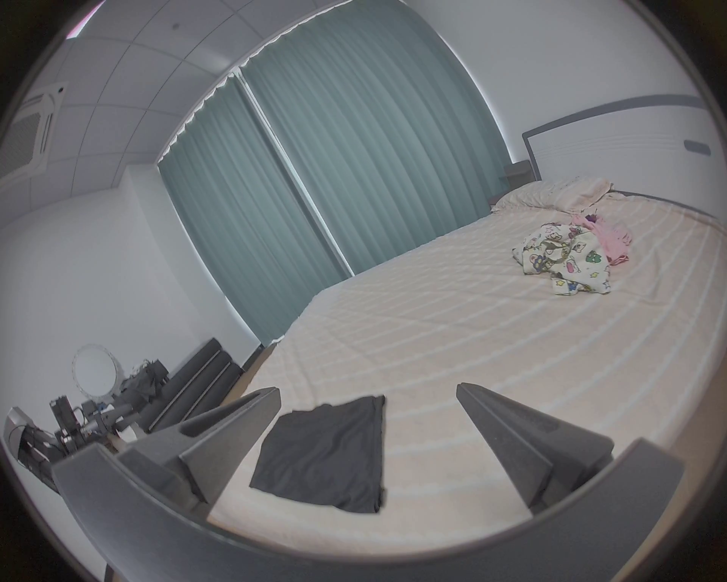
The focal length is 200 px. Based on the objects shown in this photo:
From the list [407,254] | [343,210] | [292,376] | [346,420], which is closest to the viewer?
[346,420]

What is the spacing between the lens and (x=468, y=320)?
0.491m

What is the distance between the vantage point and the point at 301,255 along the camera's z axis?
1.877m

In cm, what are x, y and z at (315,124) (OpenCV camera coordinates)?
(-40.8, -142.0, 133.8)

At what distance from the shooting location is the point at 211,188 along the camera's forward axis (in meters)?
1.628

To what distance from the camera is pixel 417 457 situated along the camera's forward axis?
260 mm

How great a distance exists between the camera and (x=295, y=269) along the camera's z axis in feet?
6.404

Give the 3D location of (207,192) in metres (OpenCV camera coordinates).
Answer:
(-1.701, -1.074, 1.650)

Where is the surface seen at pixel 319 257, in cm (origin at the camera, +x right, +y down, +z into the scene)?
(-42.1, -32.5, 186.0)

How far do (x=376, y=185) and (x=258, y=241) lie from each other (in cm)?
130.1

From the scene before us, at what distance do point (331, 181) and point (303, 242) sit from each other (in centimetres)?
62.4

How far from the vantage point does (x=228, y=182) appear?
1.599 meters

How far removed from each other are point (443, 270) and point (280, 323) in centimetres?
205.4

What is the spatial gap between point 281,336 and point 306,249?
4.022ft

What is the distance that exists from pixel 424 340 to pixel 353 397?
24.1 cm

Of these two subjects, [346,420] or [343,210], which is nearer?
[346,420]

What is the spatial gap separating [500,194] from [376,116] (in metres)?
1.238

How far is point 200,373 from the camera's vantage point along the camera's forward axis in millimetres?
1546

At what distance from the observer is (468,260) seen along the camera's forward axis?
78.4cm

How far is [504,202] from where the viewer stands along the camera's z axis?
1.095m

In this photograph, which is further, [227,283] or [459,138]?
[227,283]

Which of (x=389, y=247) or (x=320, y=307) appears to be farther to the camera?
(x=389, y=247)

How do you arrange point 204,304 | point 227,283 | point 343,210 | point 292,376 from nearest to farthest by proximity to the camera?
point 292,376
point 343,210
point 204,304
point 227,283
